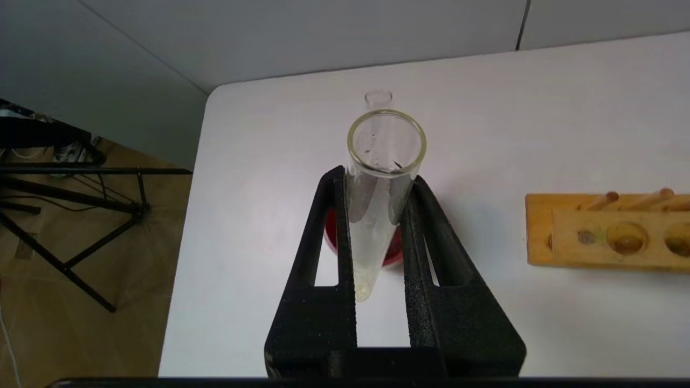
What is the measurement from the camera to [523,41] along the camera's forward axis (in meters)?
0.35

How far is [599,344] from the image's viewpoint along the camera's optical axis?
284 mm

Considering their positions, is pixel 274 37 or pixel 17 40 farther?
pixel 17 40

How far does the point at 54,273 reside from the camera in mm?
1618

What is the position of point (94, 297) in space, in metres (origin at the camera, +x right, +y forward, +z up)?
(-0.972, 1.355, -0.416)

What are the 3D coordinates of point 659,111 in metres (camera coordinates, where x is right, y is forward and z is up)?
(0.287, 0.312, 0.072)

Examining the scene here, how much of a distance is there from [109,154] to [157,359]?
101.0cm

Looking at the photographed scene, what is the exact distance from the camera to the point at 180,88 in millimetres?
510

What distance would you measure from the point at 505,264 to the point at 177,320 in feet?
1.22

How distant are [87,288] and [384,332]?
143.1cm

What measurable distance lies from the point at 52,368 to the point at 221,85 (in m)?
1.72

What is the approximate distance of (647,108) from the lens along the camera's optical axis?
31.5 cm

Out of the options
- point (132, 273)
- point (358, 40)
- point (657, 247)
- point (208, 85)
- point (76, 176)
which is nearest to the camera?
point (657, 247)

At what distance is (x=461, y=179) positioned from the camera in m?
0.35

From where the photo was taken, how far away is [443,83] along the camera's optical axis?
38.4cm

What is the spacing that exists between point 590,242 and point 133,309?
5.283 feet

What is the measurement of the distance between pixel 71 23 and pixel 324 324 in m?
0.47

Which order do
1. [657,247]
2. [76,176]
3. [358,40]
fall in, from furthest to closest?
1. [76,176]
2. [358,40]
3. [657,247]

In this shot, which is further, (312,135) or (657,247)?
(312,135)

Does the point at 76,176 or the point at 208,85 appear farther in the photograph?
the point at 76,176

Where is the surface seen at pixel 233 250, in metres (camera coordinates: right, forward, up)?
(-0.129, 0.416, -0.070)

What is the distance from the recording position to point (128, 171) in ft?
3.93

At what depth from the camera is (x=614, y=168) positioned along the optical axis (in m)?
0.31
